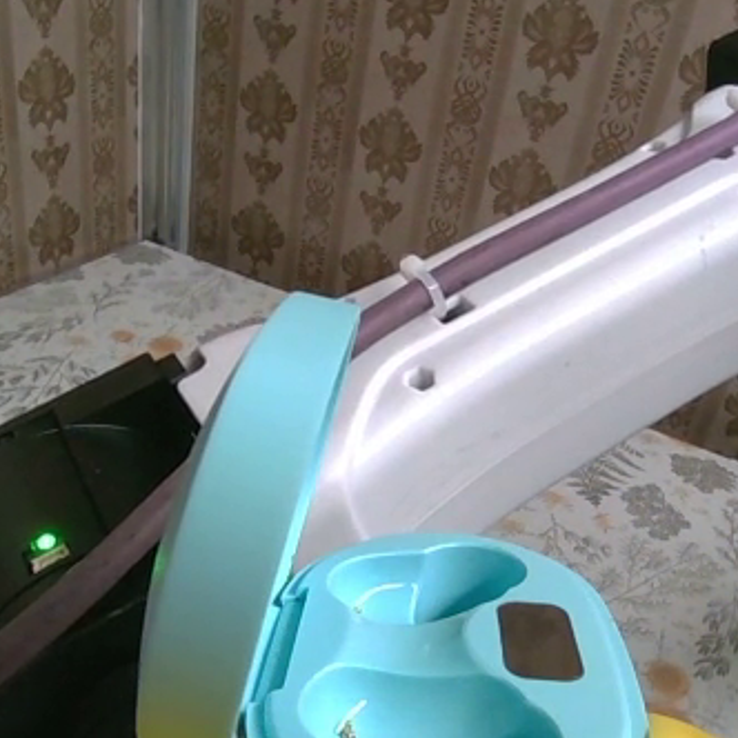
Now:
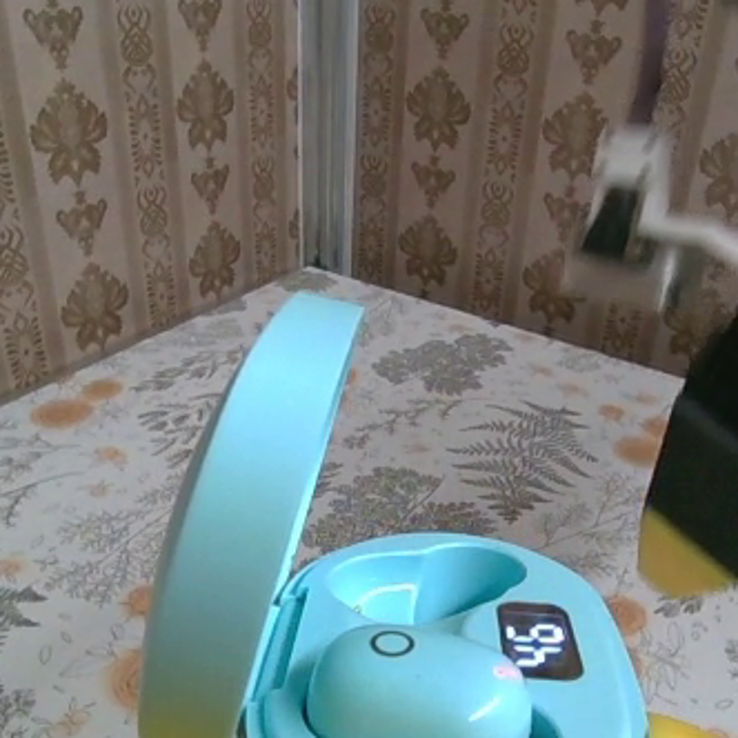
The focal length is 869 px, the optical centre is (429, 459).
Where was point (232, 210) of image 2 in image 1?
[71, 185]
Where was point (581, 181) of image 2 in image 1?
[392, 183]
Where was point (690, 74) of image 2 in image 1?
[481, 101]
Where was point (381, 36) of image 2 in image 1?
[217, 35]
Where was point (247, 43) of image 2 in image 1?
[89, 31]
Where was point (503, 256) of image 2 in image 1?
[324, 243]
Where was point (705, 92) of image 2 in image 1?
[493, 118]
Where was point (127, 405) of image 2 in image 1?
out of view
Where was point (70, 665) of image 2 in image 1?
out of view
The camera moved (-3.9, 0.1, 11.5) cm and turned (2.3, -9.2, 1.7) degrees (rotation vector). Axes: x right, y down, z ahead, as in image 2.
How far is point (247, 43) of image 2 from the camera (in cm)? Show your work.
Same point in image 1: (89, 31)
Lens distortion: small
Without the rotation = (89, 31) rotated by (-2.3, 9.2, -1.7) degrees = (235, 100)
Parallax in y = 100 - 43 = 57 px
Pixels from centre = 100 - 459 = -359 px
Depth = (focal length * move down - pixels from centre * move ahead) / parallax = (869 * 0.1 - (-359) * 11.5) / 57 = (86.9 - (-4128.5)) / 57 = 4215.4 / 57 = 74.0 cm
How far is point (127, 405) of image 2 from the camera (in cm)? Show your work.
Same point in image 1: out of view, so can't triangulate
Estimated depth: about 62.0 cm
